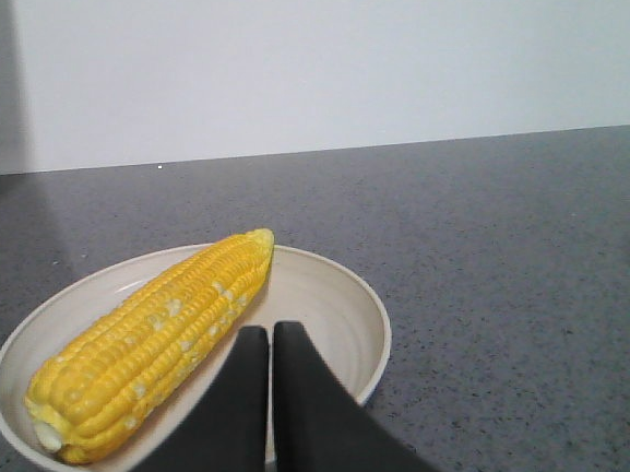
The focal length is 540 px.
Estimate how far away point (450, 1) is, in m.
0.61
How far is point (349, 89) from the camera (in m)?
0.65
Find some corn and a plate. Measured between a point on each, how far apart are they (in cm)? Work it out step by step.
Corn: at (90, 397), depth ≈ 21.7 cm
Plate: at (310, 290), depth ≈ 32.4 cm
Offset across the image ≈ 10.1 cm
Depth offset = 32.4 − 21.7 = 10.7 cm
Distance = √(offset across the image² + depth offset²) = √(10.1² + 10.7²) = 14.7 cm
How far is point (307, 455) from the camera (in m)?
0.07
